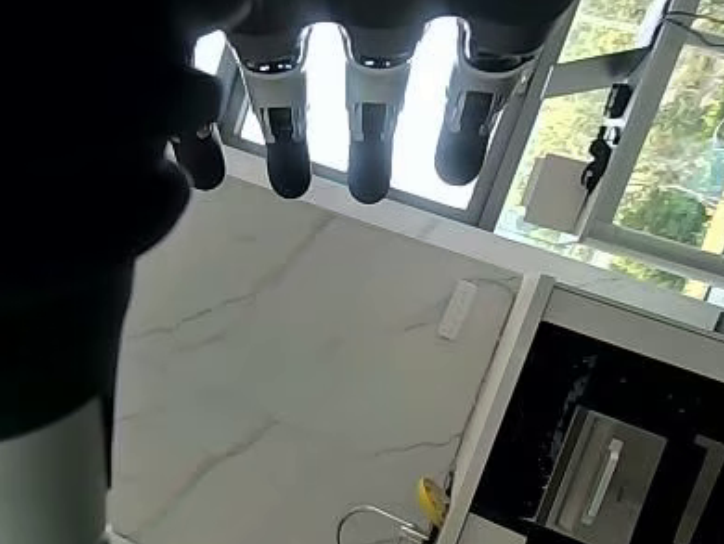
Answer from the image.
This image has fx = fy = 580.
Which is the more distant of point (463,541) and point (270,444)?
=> point (270,444)
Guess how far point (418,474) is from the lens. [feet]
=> about 6.8 ft
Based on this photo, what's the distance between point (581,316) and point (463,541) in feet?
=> about 2.2 ft
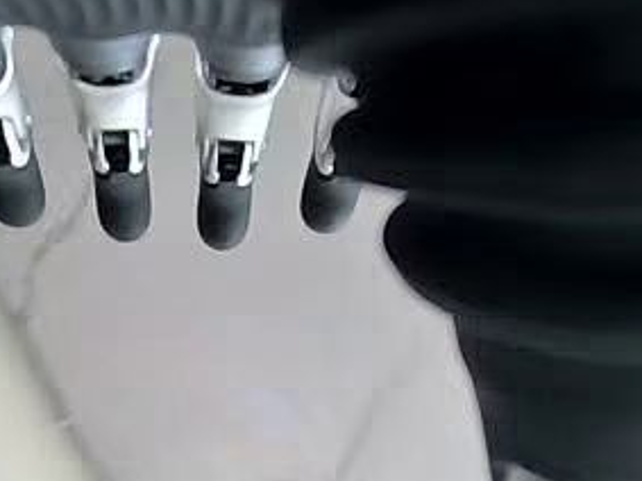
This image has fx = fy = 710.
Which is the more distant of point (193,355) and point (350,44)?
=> point (193,355)
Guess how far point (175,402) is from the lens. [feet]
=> about 2.5 ft
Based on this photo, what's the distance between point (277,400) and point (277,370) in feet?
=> about 0.1 ft
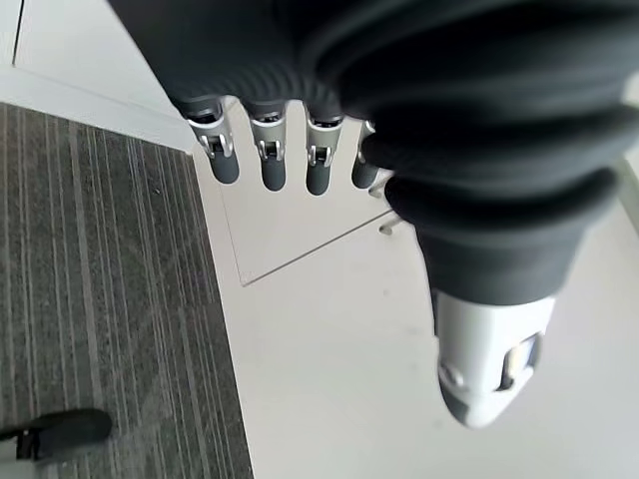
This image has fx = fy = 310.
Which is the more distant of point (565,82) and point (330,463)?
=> point (330,463)
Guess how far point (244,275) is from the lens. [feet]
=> about 2.3 ft
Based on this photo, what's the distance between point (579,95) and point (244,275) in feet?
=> about 2.3 ft
